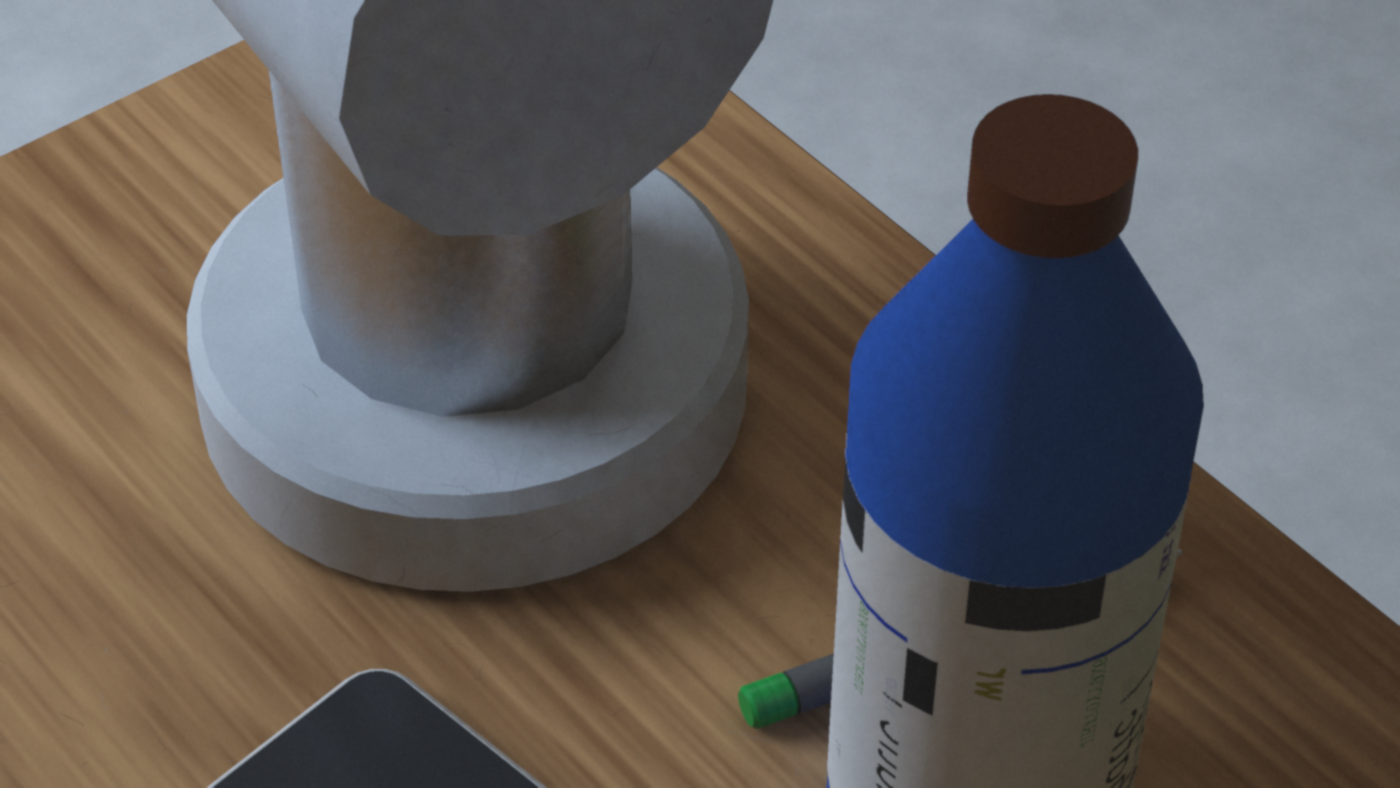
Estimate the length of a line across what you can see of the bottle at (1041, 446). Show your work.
Real span: about 6.7 cm
Opposite edges: (847, 435), (1194, 455)
Apparent span = sqrt((1194 - 847)^2 + (455 - 435)^2) = 348 px
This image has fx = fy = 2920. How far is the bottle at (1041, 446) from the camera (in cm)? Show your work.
Distance from the camera = focal length * real span / apparent span = 2920 * 6.7 / 348 = 56.2 cm
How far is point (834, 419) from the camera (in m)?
0.76
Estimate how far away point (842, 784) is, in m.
0.65
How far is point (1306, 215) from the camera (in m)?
1.72
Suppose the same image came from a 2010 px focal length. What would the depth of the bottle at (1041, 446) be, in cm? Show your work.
Distance from the camera = focal length * real span / apparent span = 2010 * 6.7 / 348 = 38.7 cm
